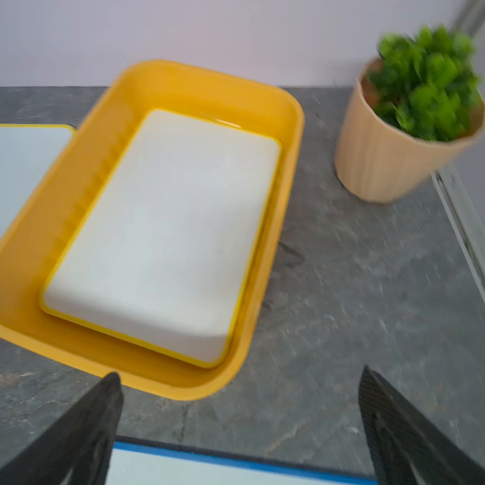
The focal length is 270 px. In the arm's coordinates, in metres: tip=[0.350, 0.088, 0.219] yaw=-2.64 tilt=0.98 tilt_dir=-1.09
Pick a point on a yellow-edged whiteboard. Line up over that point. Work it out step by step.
Yellow-edged whiteboard: pixel (164, 235)
Going straight down, the gripper lands at: (233, 397)
Gap right in the image ≈ -0.088 m
Gap up in the image ≈ 0.162 m
Image right, in the arm's axes = (cos(yaw), sin(yaw)) = (cos(-2.64), sin(-2.64)) = (-0.877, -0.481)
Image up, in the arm's axes = (-sin(yaw), cos(yaw)) = (0.481, -0.877)
Move = gap right × image right + gap up × image up = -0.088 × (-0.877, -0.481) + 0.162 × (0.481, -0.877) = (0.155, -0.100) m
Target = tip + move = (0.350, 0.088) + (0.155, -0.100) = (0.505, -0.012) m
Length of the move = √(0.155² + (-0.100)²) = 0.184 m
Lined up to begin with (within 0.02 m)? 0.184 ≥ 0.02, so no
